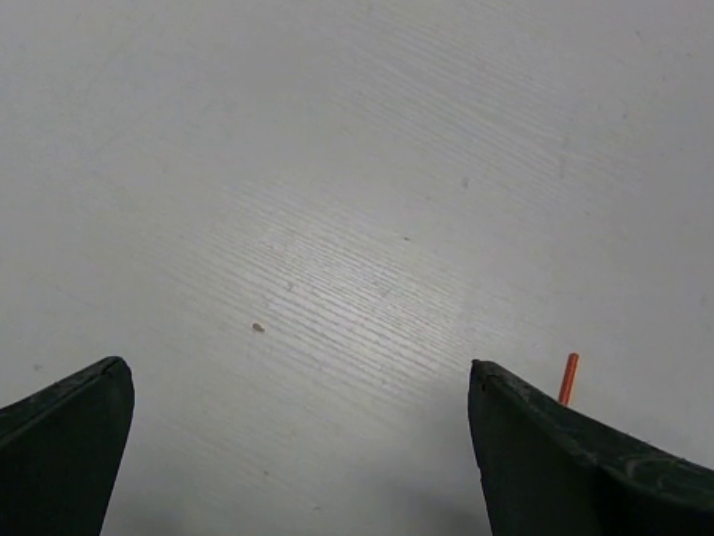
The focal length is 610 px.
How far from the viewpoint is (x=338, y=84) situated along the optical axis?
14.86 inches

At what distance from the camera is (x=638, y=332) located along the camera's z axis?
14.85 inches

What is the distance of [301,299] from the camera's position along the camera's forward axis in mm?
346

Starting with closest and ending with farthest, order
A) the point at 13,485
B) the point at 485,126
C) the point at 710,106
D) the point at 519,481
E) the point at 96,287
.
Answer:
the point at 13,485
the point at 519,481
the point at 96,287
the point at 485,126
the point at 710,106

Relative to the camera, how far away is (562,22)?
0.413 meters

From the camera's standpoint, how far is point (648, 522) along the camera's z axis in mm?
67

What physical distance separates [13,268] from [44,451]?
0.867ft

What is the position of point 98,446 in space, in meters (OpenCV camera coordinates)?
(-0.054, 0.037, 0.122)

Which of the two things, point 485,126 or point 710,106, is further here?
point 710,106

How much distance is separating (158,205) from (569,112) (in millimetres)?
262

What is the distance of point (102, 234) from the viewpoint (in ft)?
1.098

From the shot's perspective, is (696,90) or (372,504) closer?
(372,504)

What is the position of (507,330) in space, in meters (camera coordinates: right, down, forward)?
(0.088, 0.037, 0.363)

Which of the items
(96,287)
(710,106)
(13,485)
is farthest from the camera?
(710,106)

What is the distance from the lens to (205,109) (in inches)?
14.17

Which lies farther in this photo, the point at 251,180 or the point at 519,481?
the point at 251,180

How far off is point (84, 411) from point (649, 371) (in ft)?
1.140

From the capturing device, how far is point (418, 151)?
1.238 ft

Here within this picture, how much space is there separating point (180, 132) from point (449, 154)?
0.532ft

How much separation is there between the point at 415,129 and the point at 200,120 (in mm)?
130

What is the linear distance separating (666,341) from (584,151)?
0.421 ft

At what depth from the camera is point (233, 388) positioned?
32.9 centimetres

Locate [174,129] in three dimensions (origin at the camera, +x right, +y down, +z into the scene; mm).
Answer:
(-107, -81, 354)
